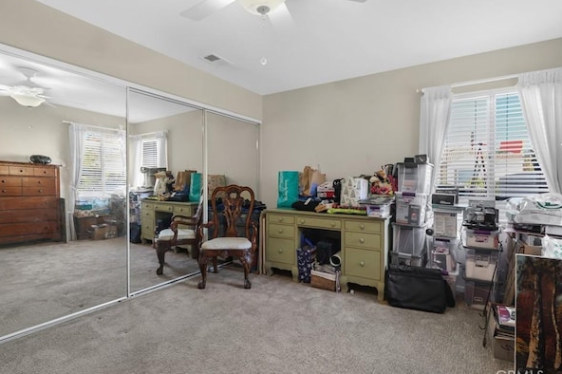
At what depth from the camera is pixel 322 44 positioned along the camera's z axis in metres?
2.68

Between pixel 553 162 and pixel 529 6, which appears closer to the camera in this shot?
pixel 529 6

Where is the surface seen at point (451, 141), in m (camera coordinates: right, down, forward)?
(1.95, -0.52, 2.97)

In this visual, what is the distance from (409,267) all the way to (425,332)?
0.71 m

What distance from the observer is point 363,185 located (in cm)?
311

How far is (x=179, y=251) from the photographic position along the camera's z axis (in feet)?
10.9

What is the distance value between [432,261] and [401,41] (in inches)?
90.0

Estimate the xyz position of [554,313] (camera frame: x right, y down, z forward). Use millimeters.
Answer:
(1559, 720, 1478)

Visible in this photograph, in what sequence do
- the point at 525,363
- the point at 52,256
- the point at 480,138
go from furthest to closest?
the point at 480,138, the point at 52,256, the point at 525,363

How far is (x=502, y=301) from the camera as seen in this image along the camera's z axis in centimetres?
240

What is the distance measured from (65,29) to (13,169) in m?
1.23

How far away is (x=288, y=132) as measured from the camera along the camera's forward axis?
4124 millimetres

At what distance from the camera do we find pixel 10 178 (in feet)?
7.03

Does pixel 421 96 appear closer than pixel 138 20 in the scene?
No

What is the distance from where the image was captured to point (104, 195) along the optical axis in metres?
2.68

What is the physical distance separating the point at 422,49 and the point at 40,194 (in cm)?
386

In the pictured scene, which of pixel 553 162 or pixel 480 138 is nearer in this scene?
pixel 553 162

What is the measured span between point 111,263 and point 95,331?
0.70m

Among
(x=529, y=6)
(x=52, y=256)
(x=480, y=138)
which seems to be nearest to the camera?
(x=529, y=6)

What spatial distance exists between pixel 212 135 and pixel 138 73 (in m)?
1.13

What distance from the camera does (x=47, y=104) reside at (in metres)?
2.28

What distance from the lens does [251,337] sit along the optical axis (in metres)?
2.08

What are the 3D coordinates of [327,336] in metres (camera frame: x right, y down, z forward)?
(0.37, 1.16, 2.08)
